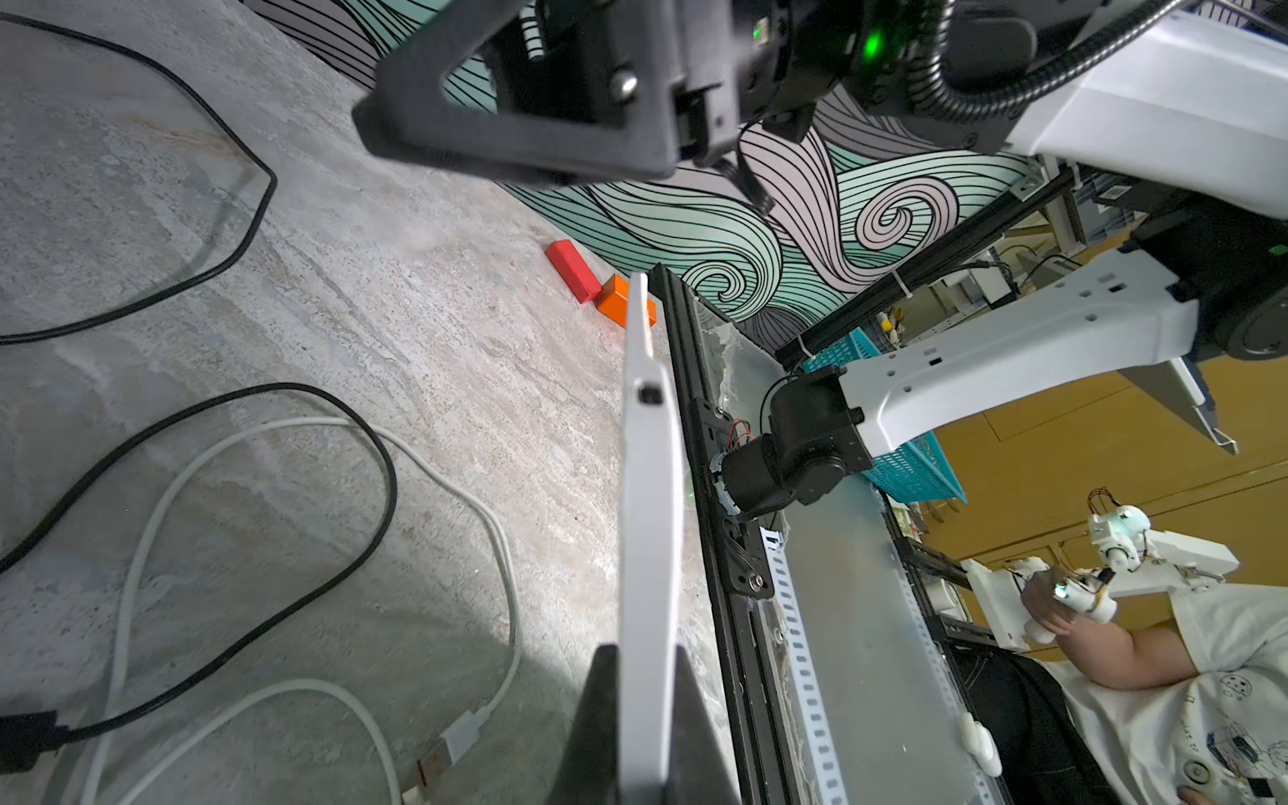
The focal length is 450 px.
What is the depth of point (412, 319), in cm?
30.2
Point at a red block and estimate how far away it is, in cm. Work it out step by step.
Location: (561, 253)
Edges: (554, 243), (593, 297)
Span in the image = sqrt((593 - 554)**2 + (297 - 243)**2) = 67 px
Actual span ~ 6.2 cm
Depth = focal length * actual span / span in the image = 450 * 6.2 / 67 = 41.6 cm
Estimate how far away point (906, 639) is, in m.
0.607
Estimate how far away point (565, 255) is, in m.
0.441
